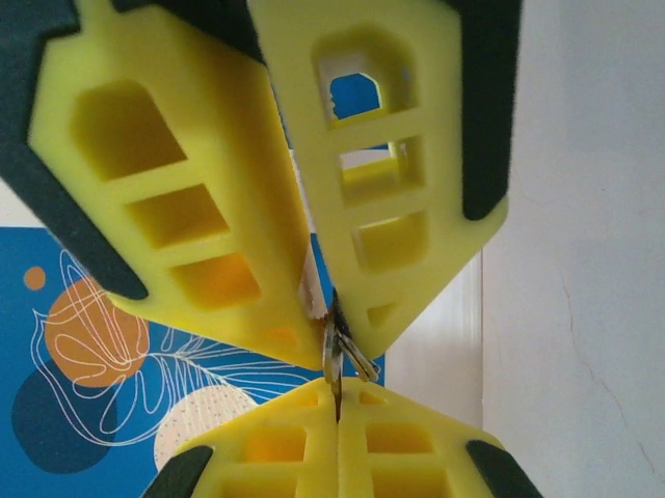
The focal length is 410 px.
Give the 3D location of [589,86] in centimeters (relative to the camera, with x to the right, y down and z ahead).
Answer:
(18.6, -11.8, 29.3)

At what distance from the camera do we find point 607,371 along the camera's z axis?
266 millimetres

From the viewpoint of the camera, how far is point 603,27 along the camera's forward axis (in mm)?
279

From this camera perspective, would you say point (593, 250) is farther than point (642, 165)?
Yes

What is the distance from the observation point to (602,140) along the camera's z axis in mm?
277

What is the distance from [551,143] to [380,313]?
0.35 metres

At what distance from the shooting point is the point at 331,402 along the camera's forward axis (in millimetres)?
78

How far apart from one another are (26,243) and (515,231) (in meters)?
0.66

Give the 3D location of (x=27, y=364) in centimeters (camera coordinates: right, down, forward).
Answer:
(-43.9, 16.7, 58.0)

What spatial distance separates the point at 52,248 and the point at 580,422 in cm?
66.9

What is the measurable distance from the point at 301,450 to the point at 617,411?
10.49 inches

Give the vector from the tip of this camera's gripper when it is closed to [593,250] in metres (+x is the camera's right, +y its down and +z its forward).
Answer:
(0.181, -0.033, 0.190)

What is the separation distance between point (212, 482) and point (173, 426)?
590mm

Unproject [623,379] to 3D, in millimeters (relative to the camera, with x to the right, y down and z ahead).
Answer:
(179, 81, 249)

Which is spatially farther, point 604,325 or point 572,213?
point 572,213

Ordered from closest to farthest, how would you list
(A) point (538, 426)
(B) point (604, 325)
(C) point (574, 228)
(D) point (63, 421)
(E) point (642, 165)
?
(E) point (642, 165) → (B) point (604, 325) → (C) point (574, 228) → (A) point (538, 426) → (D) point (63, 421)

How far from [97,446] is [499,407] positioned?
0.54m

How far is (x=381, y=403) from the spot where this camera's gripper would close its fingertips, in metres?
0.02

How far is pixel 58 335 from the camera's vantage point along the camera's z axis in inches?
22.87

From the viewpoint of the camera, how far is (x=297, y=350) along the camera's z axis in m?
0.07

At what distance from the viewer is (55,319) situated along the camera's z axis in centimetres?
58.4

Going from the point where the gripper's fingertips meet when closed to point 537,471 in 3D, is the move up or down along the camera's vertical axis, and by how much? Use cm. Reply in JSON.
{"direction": "down", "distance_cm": 16.5}

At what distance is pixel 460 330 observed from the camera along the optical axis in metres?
0.55

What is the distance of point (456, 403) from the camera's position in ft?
1.78

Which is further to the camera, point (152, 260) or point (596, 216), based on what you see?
point (596, 216)

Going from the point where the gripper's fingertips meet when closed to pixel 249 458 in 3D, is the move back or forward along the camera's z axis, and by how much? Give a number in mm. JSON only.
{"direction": "back", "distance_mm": 28}

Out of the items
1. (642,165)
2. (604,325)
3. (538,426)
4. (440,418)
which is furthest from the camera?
(538,426)
